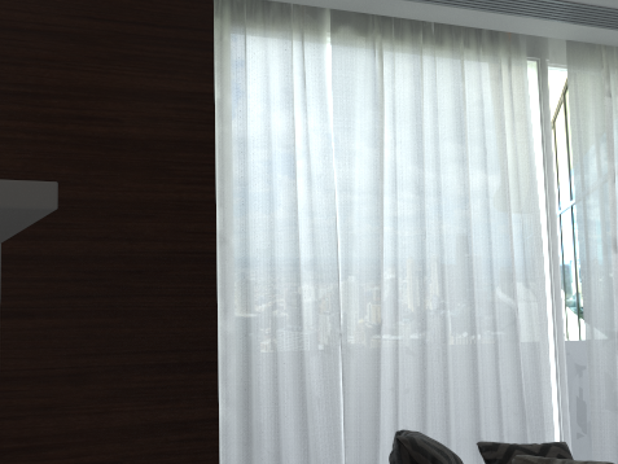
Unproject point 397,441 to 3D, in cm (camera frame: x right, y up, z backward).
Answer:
(30, -70, -388)

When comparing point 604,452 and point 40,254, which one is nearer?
point 40,254

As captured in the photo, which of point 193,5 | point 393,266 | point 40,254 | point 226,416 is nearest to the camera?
point 40,254

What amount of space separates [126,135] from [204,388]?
26.1 inches

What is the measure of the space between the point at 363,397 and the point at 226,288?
776 millimetres

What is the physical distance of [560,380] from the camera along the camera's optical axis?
5538 mm

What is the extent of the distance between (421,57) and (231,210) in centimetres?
120

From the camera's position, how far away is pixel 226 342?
15.8 ft

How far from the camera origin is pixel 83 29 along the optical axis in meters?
2.93

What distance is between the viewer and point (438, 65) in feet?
17.8

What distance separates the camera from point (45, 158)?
112 inches

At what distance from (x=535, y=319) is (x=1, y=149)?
10.6 feet

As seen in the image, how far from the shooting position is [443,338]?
5199mm

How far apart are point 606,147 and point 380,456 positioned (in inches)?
76.2

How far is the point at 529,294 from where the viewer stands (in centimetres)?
542

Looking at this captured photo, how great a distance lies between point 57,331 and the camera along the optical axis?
282 centimetres

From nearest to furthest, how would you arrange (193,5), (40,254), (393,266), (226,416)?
(40,254) → (193,5) → (226,416) → (393,266)

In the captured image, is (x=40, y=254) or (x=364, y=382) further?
(x=364, y=382)

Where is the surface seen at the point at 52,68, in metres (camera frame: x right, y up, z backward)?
(-0.62, 0.40, -2.89)

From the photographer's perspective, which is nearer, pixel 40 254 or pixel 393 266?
pixel 40 254

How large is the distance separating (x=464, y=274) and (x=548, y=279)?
57 cm

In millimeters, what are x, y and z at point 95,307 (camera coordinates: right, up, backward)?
(-510, -181, -2863)

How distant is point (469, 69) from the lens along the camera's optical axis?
5.49m
